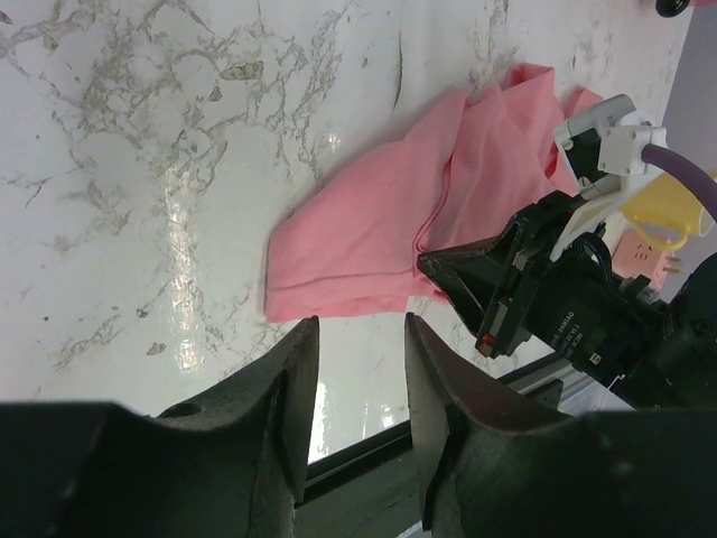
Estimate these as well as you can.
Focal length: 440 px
Query: Would lining up on the pink cloth at (444, 187) mean heading right?
Options: No | Yes
Result: Yes
Query: Tell me how much farther the gripper must advance to line up with the pink cloth at (444, 187).
Options: 178 mm | 343 mm
Result: 178 mm
